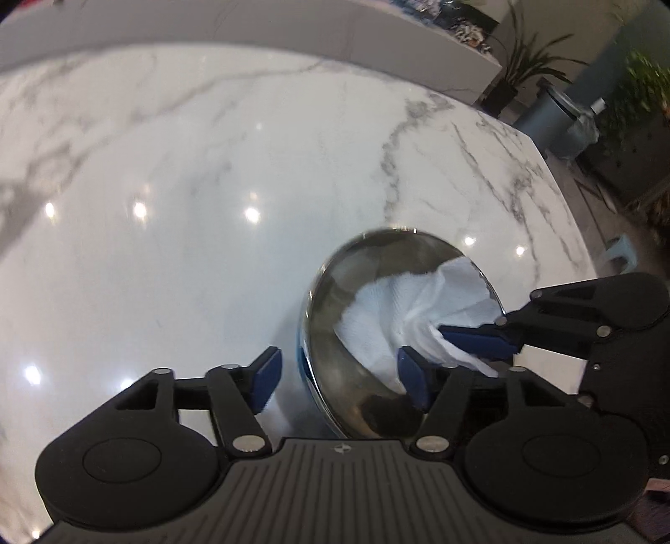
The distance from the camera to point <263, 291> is 205 millimetres.
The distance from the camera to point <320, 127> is 292 millimetres.
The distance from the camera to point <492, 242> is 316 millimetres.
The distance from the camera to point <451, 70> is 1191 millimetres.
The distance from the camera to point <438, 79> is 1239 millimetres.
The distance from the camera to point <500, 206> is 352 millimetres.
